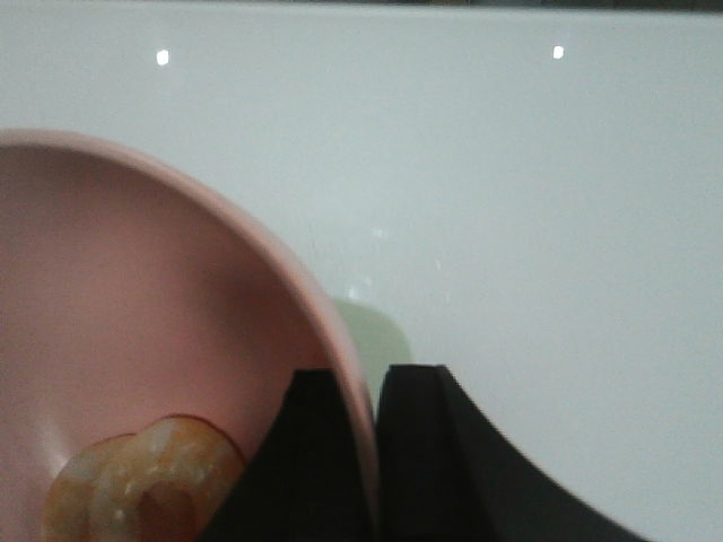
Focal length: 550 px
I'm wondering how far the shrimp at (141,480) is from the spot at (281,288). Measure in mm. 59 millimeters
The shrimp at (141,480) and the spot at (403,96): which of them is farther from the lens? the spot at (403,96)
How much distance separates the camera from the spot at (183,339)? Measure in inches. 6.0 inches
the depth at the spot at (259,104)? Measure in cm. 48.9 centimeters
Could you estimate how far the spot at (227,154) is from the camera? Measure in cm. 46.1 centimeters
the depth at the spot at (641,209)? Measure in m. 0.385 meters
